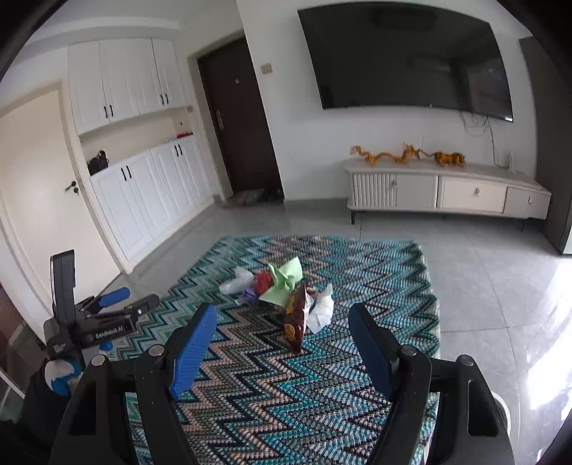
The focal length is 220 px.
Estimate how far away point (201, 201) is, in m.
2.489
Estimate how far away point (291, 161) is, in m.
1.712
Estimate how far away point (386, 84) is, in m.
1.043
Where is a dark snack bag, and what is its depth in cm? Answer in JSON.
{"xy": [300, 302], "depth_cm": 31.6}
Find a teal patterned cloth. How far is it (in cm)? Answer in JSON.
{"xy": [259, 402], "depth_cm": 24.4}
